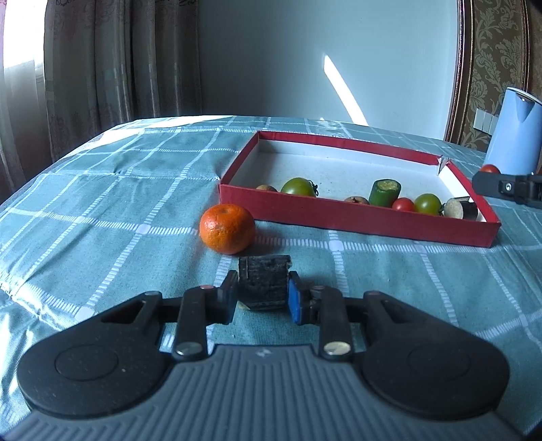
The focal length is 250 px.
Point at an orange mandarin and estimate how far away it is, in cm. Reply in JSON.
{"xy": [227, 228], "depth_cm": 18.6}
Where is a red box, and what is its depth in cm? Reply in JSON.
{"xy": [356, 213], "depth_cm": 21.3}
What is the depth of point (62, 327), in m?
0.121
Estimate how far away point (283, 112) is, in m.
1.147
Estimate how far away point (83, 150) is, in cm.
42.8
